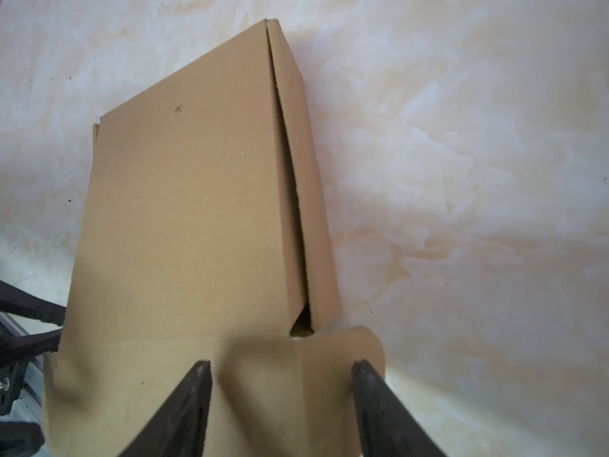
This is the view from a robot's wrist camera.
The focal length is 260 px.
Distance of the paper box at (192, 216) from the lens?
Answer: roughly 117 mm
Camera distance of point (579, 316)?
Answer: roughly 130 mm
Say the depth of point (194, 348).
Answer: roughly 103 mm
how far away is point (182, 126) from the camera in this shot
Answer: roughly 131 mm
